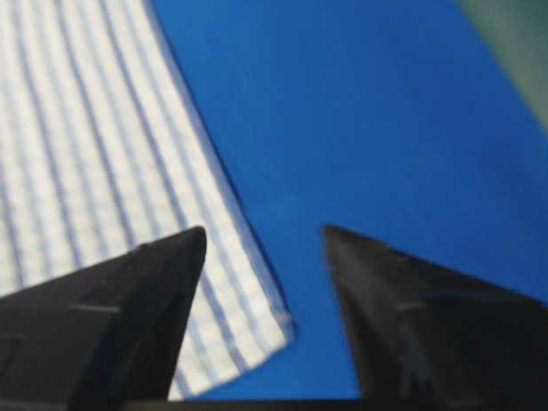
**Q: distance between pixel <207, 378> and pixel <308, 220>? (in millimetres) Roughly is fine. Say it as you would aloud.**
ninety-six millimetres

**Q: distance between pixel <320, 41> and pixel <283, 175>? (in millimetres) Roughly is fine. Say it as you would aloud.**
one hundred nine millimetres

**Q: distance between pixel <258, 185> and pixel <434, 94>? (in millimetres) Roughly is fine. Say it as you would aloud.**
one hundred twenty-eight millimetres

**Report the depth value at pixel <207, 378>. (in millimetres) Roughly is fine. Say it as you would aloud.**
two hundred sixty-seven millimetres

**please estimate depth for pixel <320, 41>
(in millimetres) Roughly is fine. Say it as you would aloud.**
three hundred seventy-four millimetres

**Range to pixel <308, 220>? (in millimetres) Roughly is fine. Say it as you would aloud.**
three hundred five millimetres

